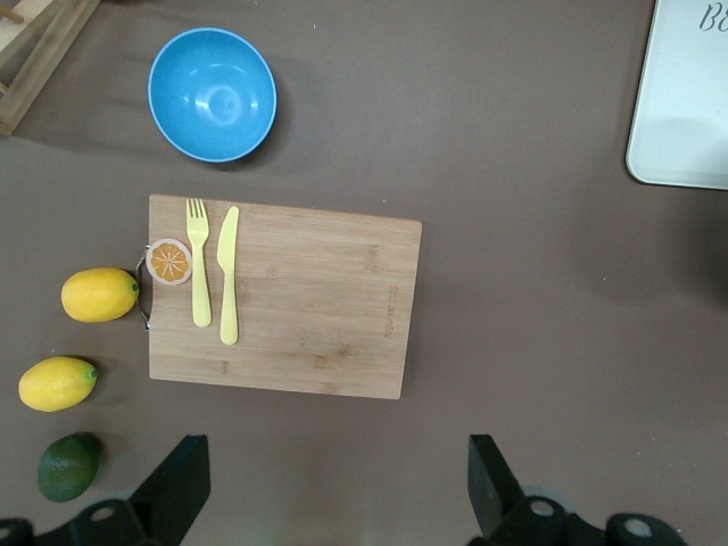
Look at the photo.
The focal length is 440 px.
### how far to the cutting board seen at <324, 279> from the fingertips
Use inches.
15.4

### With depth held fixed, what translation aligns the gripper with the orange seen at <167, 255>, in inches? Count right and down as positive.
[-9.2, -2.2]

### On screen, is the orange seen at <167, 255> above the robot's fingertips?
yes

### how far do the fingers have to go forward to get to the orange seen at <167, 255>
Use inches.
14.8

